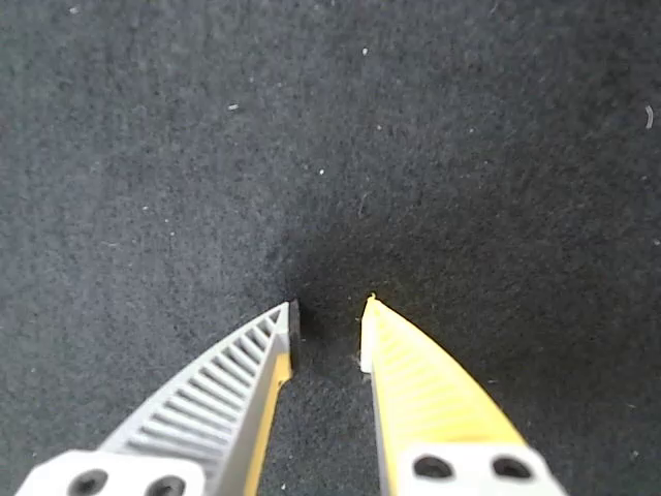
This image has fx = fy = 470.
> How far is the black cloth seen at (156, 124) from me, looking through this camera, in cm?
11 cm
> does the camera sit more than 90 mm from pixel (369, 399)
yes
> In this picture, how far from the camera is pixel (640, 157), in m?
0.10 m
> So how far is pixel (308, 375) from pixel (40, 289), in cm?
7 cm
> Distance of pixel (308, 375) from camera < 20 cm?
yes
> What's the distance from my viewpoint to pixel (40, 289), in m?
0.12 m
